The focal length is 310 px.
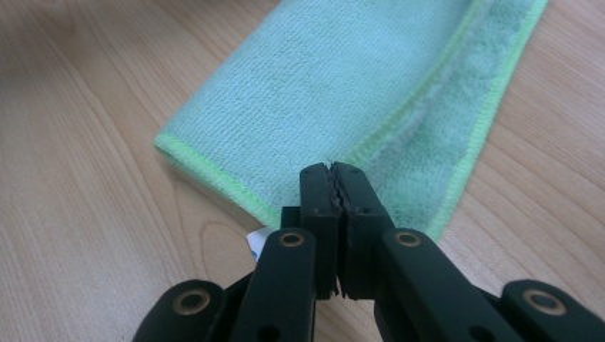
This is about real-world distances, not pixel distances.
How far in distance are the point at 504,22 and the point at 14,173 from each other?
0.268 meters

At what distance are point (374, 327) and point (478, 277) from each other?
0.147ft

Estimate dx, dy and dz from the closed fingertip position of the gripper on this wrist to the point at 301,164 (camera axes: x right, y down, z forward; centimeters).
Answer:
(-0.9, -0.9, 1.9)

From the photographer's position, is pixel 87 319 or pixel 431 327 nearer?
pixel 431 327

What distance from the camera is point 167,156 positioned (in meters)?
0.146

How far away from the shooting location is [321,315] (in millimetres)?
118

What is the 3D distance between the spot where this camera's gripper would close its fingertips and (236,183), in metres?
0.043

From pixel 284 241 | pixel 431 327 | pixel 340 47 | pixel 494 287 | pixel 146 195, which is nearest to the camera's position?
pixel 431 327

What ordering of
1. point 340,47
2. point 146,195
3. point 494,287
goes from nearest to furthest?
point 494,287
point 146,195
point 340,47

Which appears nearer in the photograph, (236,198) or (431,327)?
(431,327)

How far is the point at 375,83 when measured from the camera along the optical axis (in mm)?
159

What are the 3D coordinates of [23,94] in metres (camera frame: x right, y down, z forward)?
(-0.163, -0.045, 0.181)

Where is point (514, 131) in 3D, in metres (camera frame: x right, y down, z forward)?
(0.099, -0.018, 0.144)

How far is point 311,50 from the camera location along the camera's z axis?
0.166 m

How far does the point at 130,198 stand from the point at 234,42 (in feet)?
0.348

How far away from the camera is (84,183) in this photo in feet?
0.498

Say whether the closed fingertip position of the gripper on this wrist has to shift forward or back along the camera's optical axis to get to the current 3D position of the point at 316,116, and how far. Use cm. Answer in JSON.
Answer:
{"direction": "forward", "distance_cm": 3.6}

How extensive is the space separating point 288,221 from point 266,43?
12.0 centimetres

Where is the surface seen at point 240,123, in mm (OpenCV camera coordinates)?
(-29, -23, 149)

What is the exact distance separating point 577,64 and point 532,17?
3.4 centimetres

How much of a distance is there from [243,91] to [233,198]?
0.188ft

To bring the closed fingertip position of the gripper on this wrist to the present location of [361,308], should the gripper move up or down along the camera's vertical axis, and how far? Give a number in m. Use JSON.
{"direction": "down", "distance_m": 0.046}

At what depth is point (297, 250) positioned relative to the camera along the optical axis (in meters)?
0.067

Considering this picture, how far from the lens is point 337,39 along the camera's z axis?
0.555 ft

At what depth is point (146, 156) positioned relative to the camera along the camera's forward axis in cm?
15.5

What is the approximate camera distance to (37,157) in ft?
0.528
